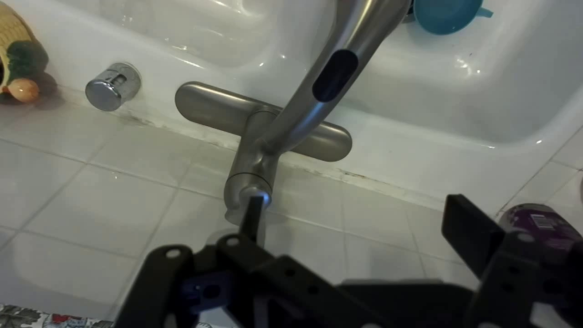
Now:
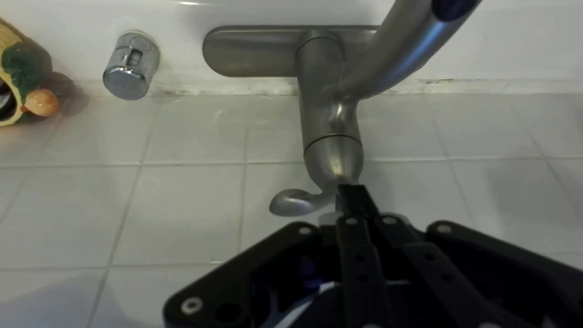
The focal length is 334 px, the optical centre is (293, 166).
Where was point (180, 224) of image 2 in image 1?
[101, 216]
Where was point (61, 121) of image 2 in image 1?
[31, 111]
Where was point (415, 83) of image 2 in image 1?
[336, 171]
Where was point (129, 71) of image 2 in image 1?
[110, 87]
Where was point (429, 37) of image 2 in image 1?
[314, 111]
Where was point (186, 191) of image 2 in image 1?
[117, 193]
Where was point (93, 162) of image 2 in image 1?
[44, 149]
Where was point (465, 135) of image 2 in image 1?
[362, 219]
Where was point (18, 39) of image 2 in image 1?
[29, 38]
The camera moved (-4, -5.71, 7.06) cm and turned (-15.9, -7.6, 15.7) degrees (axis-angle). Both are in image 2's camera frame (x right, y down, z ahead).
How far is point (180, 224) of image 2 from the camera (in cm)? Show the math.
Same point in image 1: (101, 216)
Lens distortion: small
Without the rotation = (101, 216) rotated by (15.9, 7.6, -15.7) degrees = (166, 164)
Disparity in y = 164 - 224 = -60 px
Pixels from centre = 164 - 166 = -2 px
Depth = (focal length * move down - pixels from centre * move ahead) / disparity = (334 * (-5.71) - (-2) * 7.06) / (-60) = (-1907.14 - (-14.12)) / (-60) = -1893.02 / (-60) = 31.6 cm
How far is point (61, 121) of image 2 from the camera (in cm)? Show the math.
Same point in image 1: (31, 111)
Lens distortion: small
Without the rotation = (31, 111) rotated by (15.9, 7.6, -15.7) degrees = (67, 87)
Disparity in y = 87 - 121 = -34 px
Pixels from centre = 87 - 166 = -79 px
Depth = (focal length * move down - pixels from centre * move ahead) / disparity = (334 * (-5.71) - (-79) * 7.06) / (-34) = (-1907.14 - (-557.74)) / (-34) = -1349.4 / (-34) = 39.7 cm
